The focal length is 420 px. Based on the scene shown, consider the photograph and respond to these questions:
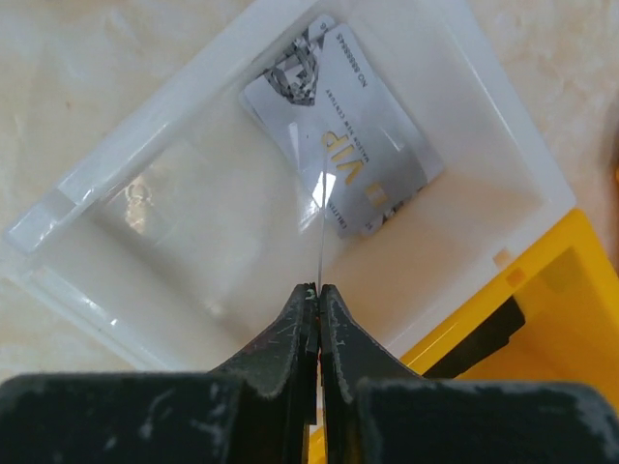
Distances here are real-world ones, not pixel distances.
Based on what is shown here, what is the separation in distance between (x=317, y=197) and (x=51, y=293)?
0.134m

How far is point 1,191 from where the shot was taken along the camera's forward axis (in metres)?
0.185

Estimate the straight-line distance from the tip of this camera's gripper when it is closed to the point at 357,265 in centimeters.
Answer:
7.2

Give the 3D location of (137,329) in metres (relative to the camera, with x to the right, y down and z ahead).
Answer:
(-0.085, 0.048, 0.210)

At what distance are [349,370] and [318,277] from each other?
0.485 ft

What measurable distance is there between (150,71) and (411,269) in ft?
0.476

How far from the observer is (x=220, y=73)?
0.596 feet

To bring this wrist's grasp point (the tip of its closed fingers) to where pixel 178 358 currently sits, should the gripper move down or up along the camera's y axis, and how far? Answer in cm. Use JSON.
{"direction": "down", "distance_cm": 4.2}

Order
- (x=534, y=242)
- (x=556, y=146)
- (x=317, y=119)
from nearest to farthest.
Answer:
(x=534, y=242) → (x=317, y=119) → (x=556, y=146)

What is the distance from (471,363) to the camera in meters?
0.264

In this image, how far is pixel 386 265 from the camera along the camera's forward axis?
0.676 feet

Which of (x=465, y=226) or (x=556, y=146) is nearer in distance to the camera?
(x=465, y=226)

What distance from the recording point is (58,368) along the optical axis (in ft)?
0.700

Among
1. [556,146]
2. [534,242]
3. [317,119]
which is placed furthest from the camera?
[556,146]

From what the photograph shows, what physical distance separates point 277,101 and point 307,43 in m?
0.028

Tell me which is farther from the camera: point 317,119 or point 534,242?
point 317,119

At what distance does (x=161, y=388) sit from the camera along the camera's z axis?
0.033m

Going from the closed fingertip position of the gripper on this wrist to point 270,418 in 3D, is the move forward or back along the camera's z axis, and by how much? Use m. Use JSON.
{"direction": "back", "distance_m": 0.103}

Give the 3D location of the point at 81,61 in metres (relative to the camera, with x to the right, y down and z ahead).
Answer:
(-0.094, -0.070, 0.176)

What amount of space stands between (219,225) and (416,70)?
0.121 m

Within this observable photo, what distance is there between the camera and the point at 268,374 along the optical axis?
0.238ft

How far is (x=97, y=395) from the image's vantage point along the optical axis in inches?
1.31

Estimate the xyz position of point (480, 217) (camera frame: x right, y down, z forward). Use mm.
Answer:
(80, -7, 193)

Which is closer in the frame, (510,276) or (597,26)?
(510,276)

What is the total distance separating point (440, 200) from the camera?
0.693 ft

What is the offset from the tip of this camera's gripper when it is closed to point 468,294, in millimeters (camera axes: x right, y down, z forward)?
(65, 5, 26)

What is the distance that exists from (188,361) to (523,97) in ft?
0.732
